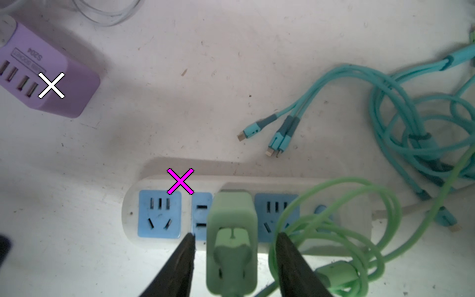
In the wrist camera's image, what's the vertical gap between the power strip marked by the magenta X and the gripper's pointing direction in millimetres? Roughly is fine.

up by 6

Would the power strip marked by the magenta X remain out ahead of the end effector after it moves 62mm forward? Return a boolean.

False

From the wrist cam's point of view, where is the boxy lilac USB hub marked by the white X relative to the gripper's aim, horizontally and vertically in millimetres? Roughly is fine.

left by 148; up by 68

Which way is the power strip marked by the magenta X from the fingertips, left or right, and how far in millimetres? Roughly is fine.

left by 43

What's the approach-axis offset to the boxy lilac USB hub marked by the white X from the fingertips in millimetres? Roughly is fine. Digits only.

81

